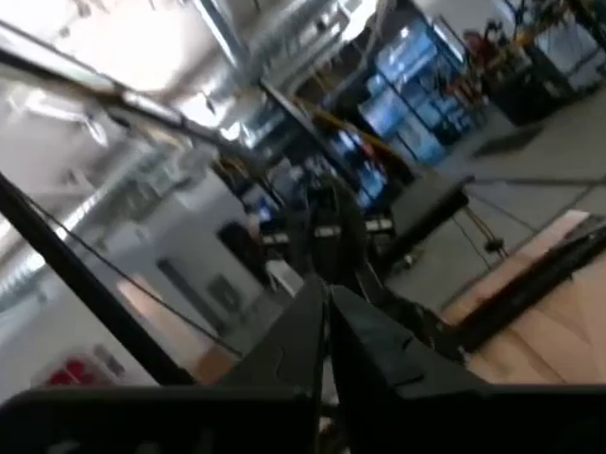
I need to know which of pixel (270, 231) and pixel (148, 188) is farther from the camera. Farther: pixel (148, 188)
How far is pixel (522, 179) to pixel (148, 188)? Roughly 3.88 m in a straight line.
Now determine: pixel (121, 73) or pixel (237, 105), which is farther from the camera? Pixel (237, 105), it's more distant.
Pixel (237, 105) from pixel (351, 18), distance? Roughly 1.71 m in a straight line.
am i right that pixel (351, 18) is further from camera than pixel (522, 179)
(yes/no) Yes
Find the depth of pixel (386, 110). About 4.98 m from the camera.
Distance from pixel (270, 231) to pixel (121, 73)? About 3.53 m apart.
